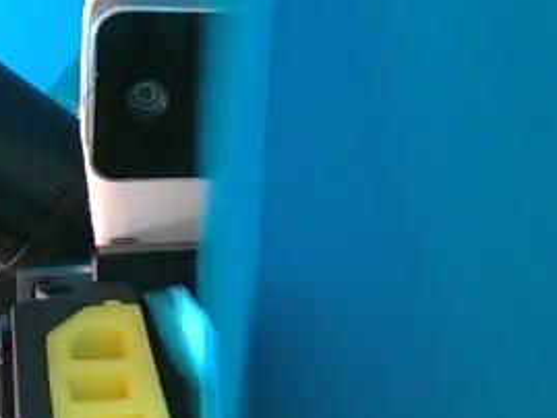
the point at [183, 172] distance from lens (mm) = 188
lens-to-point at [148, 106] distance (mm) = 179
d(the point at [148, 106], the point at [328, 359]) (mm) = 79
